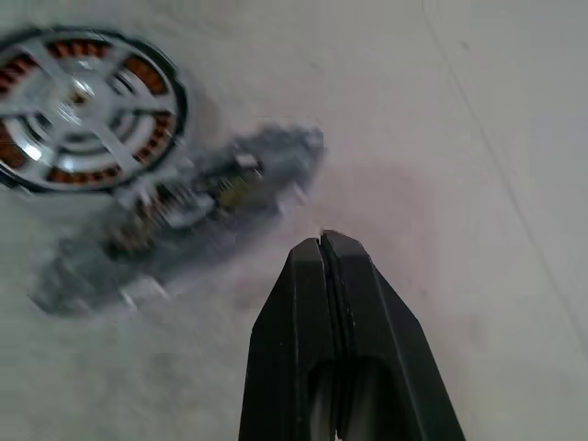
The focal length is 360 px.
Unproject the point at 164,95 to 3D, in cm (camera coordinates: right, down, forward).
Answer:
(-6.5, -6.6, 18.8)

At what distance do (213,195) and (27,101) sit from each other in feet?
0.335

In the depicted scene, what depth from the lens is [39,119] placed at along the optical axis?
16.9 centimetres

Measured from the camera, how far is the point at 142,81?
188mm

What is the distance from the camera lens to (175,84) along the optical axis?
0.192 m

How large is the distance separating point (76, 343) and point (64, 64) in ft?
0.444

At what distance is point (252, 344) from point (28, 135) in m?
0.165

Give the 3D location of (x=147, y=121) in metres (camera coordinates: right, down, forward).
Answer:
(-0.071, -0.050, 0.181)

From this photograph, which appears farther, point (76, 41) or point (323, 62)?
point (323, 62)

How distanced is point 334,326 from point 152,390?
12.8 centimetres

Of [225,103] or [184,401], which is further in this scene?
[225,103]

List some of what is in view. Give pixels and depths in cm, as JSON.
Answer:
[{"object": "lid", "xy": [197, 207], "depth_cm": 16.0}]

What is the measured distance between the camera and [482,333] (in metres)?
0.202

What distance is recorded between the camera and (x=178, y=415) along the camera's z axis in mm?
157

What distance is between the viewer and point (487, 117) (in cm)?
26.2

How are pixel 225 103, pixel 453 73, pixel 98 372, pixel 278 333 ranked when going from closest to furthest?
pixel 278 333 → pixel 98 372 → pixel 225 103 → pixel 453 73

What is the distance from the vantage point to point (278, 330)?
64 millimetres

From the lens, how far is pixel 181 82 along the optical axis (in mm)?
206
